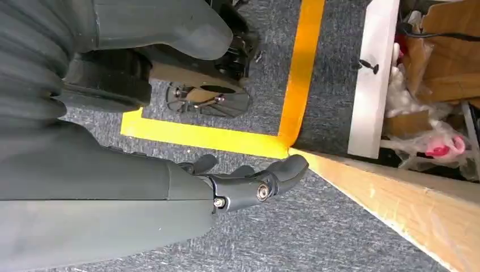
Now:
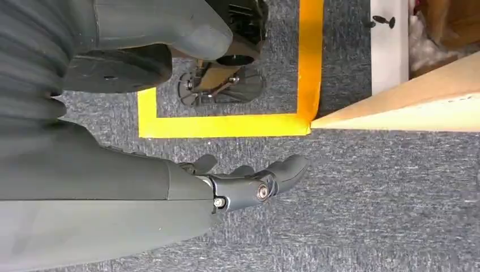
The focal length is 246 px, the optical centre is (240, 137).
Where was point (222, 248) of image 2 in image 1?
[184, 256]
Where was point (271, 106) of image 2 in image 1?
[254, 125]
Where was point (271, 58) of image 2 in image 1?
[262, 79]
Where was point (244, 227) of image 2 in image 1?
[210, 239]
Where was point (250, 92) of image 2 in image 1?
[236, 108]
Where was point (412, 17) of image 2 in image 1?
[393, 68]
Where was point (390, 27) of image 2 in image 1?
[374, 72]
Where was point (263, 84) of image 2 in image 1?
[250, 103]
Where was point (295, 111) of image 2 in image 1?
[276, 134]
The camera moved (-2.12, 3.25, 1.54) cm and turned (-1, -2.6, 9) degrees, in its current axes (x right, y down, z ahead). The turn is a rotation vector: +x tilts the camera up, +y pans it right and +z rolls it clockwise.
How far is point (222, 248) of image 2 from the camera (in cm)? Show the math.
In image 1: (184, 256)
Lens distortion: small
Corrected for the turn = (184, 256) rotated by (1, 2.6, -9) degrees = (215, 256)
Shift in y = 256 - 248 = 8 px, too small to triangulate
Estimated depth: about 70.7 cm
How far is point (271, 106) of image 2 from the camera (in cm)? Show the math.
In image 1: (254, 125)
Lens distortion: small
Corrected for the turn = (254, 125) rotated by (1, 2.6, -9) degrees = (263, 118)
Shift in y = 118 - 106 = 12 px
Pixels from centre = 118 - 137 = -19 px
Depth = (focal length * move down - pixels from centre * move ahead) / shift = (246 * 3.25 - (-19) * 1.54) / 12 = (799.5 - (-29.26)) / 12 = 828.76 / 12 = 69.1 cm
